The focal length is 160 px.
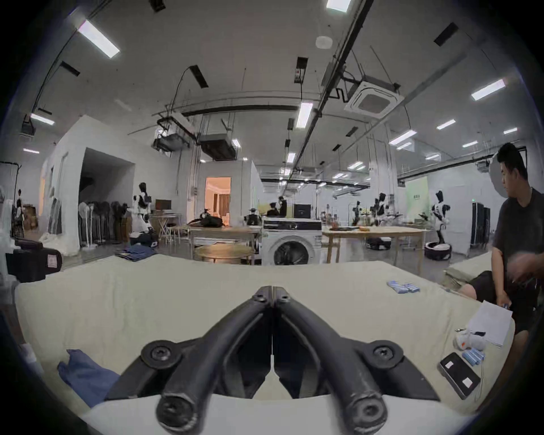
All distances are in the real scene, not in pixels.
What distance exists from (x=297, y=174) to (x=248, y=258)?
298.43 inches

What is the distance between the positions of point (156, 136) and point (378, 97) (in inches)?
276.59

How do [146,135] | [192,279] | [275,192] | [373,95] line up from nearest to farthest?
1. [192,279]
2. [373,95]
3. [146,135]
4. [275,192]

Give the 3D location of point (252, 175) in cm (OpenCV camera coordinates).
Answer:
(-85.1, -184.5, 690.6)

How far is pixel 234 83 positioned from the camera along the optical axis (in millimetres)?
4089

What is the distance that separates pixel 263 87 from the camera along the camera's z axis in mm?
4361

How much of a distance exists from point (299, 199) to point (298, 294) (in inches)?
313.37

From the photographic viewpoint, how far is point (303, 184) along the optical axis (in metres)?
8.35

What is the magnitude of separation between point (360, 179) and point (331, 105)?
14.659 ft

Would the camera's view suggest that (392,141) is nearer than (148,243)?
No

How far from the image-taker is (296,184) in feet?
27.59

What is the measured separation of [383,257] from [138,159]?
24.259 ft

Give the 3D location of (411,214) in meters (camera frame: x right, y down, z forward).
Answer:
(4.354, -0.104, 3.785)

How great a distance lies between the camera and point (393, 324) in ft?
1.09

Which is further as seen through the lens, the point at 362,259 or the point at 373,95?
the point at 362,259

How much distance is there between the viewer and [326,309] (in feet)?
1.60

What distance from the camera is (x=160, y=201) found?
452.3 cm

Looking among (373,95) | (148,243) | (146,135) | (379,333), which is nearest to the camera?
(379,333)

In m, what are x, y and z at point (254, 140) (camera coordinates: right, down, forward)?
(-0.966, -4.348, 8.442)

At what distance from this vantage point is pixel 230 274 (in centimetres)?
82.1

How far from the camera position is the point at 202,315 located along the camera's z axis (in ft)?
1.38

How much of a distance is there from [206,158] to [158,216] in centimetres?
368.9

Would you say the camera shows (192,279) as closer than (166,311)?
No
